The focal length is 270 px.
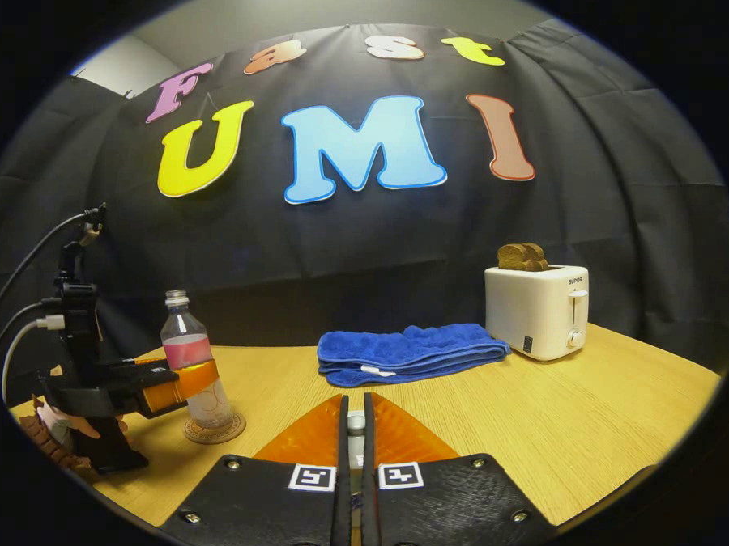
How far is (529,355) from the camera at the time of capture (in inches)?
14.44

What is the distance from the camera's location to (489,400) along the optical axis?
0.279m

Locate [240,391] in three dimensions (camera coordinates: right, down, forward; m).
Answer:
(-0.213, 0.231, 0.367)

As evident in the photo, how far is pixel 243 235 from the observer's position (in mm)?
607

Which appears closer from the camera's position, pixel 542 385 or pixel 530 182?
pixel 542 385

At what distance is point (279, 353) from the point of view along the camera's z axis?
57.0 cm

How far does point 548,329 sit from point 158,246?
0.956 m

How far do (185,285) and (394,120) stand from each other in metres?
0.779

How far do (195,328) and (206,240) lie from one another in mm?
456

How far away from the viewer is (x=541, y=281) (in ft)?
1.142

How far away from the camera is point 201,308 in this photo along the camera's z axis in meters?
0.601

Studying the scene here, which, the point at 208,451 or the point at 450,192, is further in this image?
the point at 450,192

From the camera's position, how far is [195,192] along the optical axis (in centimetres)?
58.8

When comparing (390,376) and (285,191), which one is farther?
(285,191)

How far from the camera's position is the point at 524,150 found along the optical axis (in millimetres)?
594

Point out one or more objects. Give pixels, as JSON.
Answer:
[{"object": "pale wooden table", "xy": [563, 423]}]

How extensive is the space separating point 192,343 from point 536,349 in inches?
19.84

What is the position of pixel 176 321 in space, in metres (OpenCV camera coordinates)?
(-0.214, 0.060, 0.232)
